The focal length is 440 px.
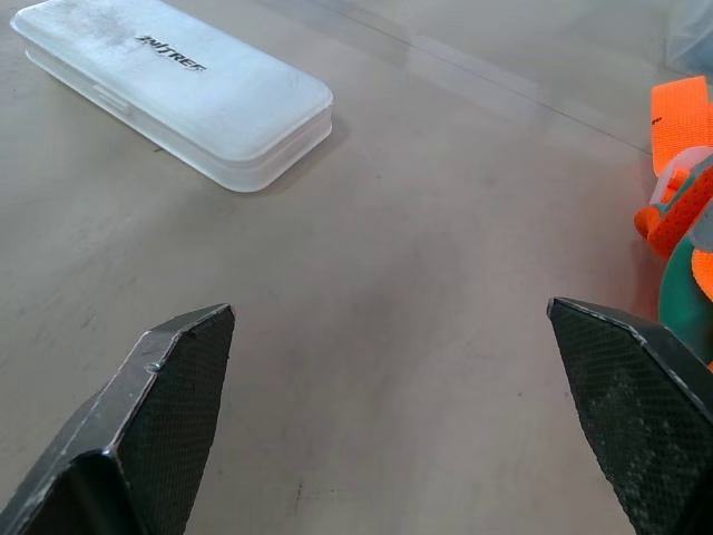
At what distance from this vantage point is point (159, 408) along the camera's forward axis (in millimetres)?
66

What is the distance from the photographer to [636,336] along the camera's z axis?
72 millimetres

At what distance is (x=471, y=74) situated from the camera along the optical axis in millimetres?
272

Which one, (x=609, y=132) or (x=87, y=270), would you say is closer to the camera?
(x=87, y=270)

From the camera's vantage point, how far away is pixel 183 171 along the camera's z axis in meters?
0.193

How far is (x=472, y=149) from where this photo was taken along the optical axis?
0.228 meters

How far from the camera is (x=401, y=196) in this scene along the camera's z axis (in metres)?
0.200

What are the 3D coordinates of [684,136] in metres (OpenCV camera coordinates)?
(0.156, -0.061, 0.203)

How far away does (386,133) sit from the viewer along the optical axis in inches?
8.90

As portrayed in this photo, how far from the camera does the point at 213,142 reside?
0.173 metres

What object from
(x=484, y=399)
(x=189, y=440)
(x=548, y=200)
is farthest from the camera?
(x=548, y=200)

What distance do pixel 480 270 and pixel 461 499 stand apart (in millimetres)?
88

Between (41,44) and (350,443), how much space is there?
21.8cm

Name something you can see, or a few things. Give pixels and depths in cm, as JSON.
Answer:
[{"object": "box", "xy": [179, 90], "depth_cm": 18.8}]

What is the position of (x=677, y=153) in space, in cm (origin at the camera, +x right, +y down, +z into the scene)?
(15.2, -5.3, 20.1)

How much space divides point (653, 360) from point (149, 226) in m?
0.167

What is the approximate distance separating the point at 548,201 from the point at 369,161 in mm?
89

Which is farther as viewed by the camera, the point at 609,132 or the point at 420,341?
the point at 609,132
